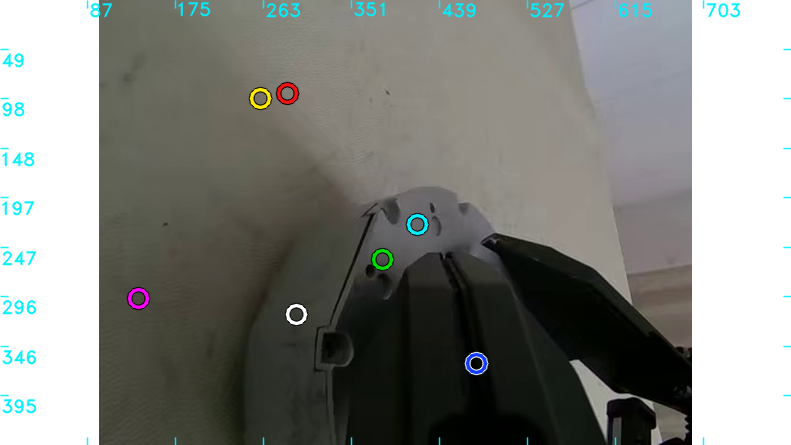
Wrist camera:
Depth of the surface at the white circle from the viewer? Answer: 0.095 m.
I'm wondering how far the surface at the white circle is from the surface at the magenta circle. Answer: 0.030 m.
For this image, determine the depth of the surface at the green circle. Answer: 0.101 m.
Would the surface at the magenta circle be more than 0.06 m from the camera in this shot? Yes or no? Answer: Yes.
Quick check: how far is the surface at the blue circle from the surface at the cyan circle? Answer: 0.055 m.
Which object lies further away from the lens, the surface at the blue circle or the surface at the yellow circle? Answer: The surface at the yellow circle.
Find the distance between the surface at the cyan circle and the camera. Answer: 0.117 m.
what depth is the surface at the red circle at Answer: 0.136 m.
